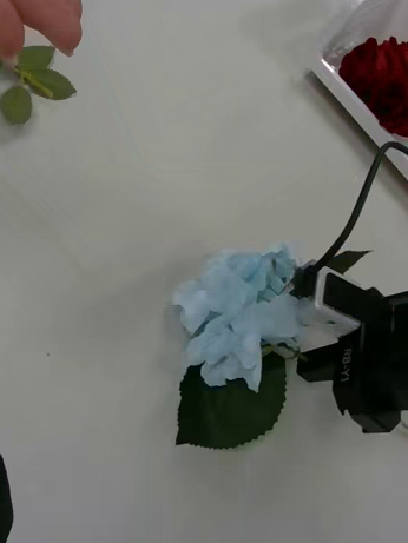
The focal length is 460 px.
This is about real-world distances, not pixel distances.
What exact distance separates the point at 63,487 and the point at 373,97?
0.614 metres

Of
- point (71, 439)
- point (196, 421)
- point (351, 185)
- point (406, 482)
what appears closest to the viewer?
point (71, 439)

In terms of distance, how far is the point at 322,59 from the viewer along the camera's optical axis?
633 mm

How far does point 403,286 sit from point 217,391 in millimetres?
330

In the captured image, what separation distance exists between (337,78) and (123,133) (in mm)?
347

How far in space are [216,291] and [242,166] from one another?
20.0 centimetres

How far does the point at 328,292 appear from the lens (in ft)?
1.097

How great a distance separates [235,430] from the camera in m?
0.398

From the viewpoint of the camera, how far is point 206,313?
1.292ft

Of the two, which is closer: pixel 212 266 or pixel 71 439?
pixel 71 439

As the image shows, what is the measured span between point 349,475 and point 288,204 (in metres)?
0.292

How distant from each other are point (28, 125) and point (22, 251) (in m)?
0.124

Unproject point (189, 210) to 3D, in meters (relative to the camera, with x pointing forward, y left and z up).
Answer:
(0.467, 0.015, 0.063)

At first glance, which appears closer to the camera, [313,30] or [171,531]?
[171,531]

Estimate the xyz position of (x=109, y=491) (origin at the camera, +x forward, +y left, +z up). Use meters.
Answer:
(0.342, 0.068, -0.158)

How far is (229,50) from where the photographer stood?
23.46 inches

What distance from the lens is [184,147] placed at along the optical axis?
19.47 inches

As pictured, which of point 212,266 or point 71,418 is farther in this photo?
point 212,266

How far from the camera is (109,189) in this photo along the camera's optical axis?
431 mm

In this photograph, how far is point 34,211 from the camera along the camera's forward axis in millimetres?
388

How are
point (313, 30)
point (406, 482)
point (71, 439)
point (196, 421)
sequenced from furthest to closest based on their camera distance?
1. point (313, 30)
2. point (406, 482)
3. point (196, 421)
4. point (71, 439)

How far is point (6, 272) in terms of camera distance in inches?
14.18

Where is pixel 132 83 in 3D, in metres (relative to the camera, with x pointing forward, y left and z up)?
(0.492, 0.078, 0.206)
